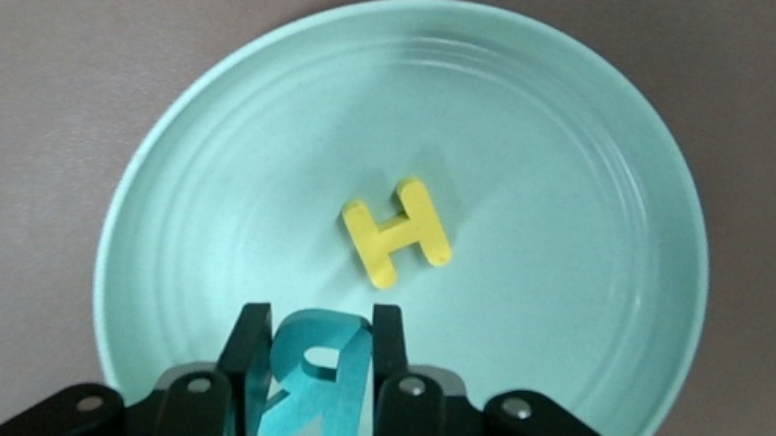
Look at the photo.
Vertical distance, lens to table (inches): 8.2
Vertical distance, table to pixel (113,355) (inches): 1.1
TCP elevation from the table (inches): 2.3
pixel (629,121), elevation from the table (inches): 1.0
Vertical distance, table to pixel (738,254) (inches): 0.0
